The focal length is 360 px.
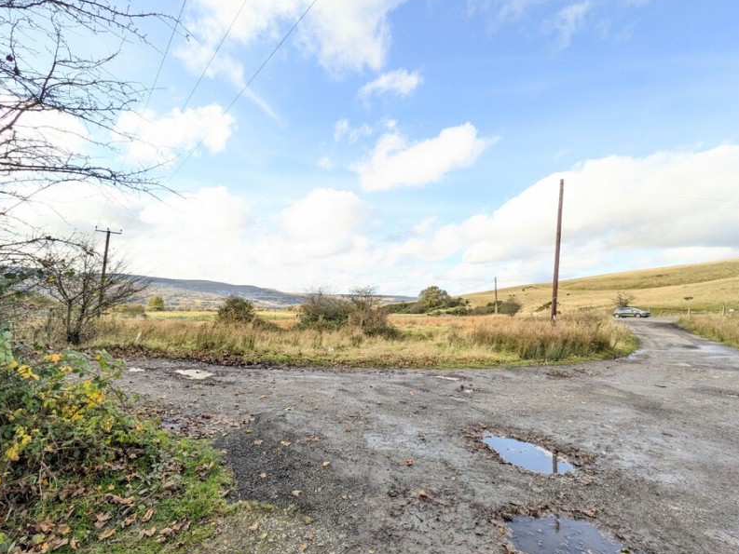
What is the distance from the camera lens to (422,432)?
5560 millimetres

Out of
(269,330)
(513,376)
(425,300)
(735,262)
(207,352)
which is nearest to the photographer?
(513,376)

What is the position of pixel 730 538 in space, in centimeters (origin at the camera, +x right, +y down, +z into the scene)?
(314, 229, 329)

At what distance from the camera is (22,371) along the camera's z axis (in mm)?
2950

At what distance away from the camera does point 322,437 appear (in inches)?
201

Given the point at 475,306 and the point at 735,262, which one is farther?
the point at 735,262

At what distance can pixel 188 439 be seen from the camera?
4.61 meters

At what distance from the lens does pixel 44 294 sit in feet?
11.6

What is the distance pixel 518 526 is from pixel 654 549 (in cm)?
103

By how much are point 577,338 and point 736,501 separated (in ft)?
40.4

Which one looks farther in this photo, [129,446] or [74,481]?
[129,446]

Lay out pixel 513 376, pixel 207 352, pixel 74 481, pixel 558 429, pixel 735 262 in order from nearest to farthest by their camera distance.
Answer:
pixel 74 481 < pixel 558 429 < pixel 513 376 < pixel 207 352 < pixel 735 262

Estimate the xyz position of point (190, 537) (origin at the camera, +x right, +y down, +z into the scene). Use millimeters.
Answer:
(-1457, 2120, 2833)

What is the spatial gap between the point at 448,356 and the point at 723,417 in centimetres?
746

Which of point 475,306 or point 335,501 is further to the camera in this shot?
point 475,306

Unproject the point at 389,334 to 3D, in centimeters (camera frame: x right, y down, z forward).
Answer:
(102, 318, 1965)

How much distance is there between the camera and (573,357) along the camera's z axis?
569 inches

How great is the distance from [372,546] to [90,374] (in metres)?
3.24

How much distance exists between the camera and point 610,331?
18.2 metres

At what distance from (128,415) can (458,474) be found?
3945mm

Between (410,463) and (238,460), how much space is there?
6.86 ft

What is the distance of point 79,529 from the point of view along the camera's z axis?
2833mm

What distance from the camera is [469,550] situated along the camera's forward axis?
9.48 ft
